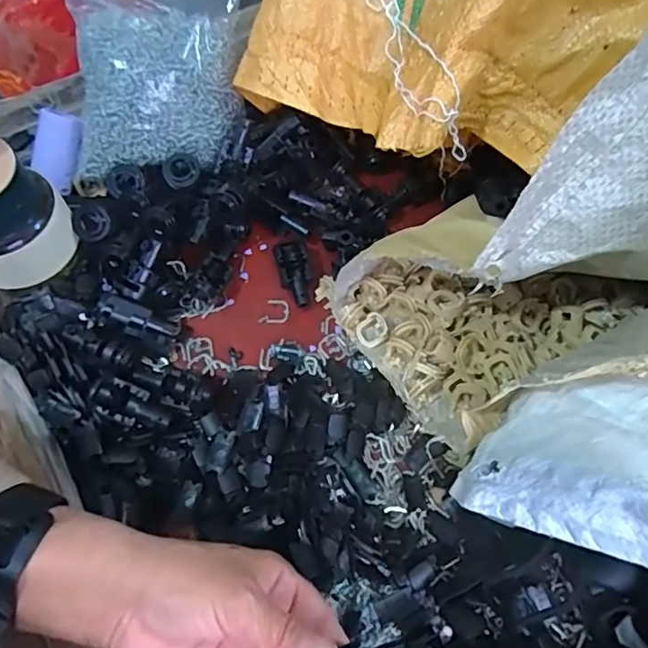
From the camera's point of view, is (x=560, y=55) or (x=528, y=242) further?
(x=560, y=55)

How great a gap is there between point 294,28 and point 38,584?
1.198 ft

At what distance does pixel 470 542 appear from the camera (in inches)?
13.47

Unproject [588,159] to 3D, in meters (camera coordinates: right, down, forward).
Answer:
(0.130, -0.081, 0.250)

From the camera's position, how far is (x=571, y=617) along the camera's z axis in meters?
0.322

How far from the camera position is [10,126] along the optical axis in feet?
1.477

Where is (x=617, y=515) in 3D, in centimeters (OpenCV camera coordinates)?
(14.5, 9.4, 26.4)

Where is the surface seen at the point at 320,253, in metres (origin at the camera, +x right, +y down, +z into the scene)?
(-0.003, -0.059, 0.442)

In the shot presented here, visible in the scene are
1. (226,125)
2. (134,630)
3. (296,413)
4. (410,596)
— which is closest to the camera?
(134,630)

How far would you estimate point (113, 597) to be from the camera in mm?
264

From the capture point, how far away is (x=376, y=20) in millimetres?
382

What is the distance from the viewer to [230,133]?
1.415 feet

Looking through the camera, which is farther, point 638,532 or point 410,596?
point 410,596

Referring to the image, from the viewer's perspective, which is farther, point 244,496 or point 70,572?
point 244,496

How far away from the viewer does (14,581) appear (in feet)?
0.876

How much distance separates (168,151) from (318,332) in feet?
0.601

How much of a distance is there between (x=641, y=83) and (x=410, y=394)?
0.230 m

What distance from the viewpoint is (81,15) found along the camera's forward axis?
0.396 m

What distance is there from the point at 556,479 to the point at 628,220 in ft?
0.458

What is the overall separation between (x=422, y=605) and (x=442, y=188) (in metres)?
0.310

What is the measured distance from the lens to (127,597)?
263 mm

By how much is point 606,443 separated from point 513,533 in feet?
0.346

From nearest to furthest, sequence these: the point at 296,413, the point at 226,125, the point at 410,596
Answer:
the point at 410,596 → the point at 296,413 → the point at 226,125
